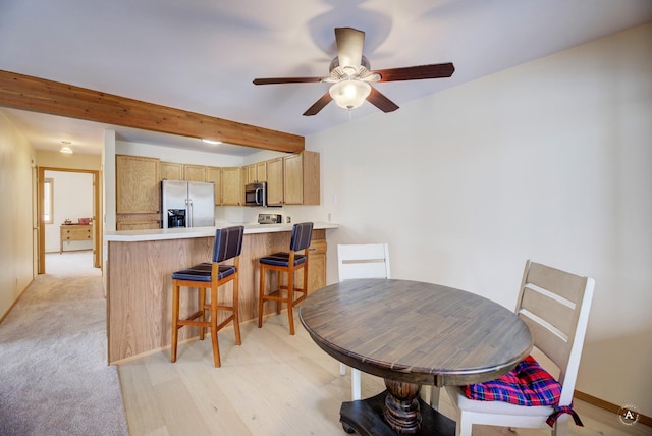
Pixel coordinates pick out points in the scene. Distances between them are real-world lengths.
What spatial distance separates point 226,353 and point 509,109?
3.05 metres

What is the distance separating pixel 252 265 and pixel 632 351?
119 inches

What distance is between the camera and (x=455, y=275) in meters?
2.43

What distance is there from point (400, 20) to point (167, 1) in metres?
1.26

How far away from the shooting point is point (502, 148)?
2.15m

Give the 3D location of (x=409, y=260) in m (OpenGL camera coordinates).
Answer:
(0.86, -0.44, -2.78)

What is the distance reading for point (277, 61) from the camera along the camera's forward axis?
6.44 ft

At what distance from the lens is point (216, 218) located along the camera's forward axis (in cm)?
556

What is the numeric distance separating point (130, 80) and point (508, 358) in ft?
10.0

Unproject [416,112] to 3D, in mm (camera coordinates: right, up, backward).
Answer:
(907, 1061, -2713)

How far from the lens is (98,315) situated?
3.15 meters

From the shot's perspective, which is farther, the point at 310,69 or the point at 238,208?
the point at 238,208

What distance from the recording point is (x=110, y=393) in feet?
5.93

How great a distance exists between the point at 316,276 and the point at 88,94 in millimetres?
2967

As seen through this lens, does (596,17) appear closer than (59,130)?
Yes

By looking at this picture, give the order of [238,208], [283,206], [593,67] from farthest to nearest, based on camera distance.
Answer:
[238,208], [283,206], [593,67]

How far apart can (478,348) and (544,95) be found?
197 centimetres

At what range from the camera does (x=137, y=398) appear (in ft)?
5.79

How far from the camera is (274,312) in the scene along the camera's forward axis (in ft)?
10.5

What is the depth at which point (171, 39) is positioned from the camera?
1.71 metres

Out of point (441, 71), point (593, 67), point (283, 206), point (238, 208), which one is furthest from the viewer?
point (238, 208)

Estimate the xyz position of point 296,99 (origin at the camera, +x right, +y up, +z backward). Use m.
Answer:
(-0.28, 1.16, -2.64)

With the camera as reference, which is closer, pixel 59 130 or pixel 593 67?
pixel 593 67
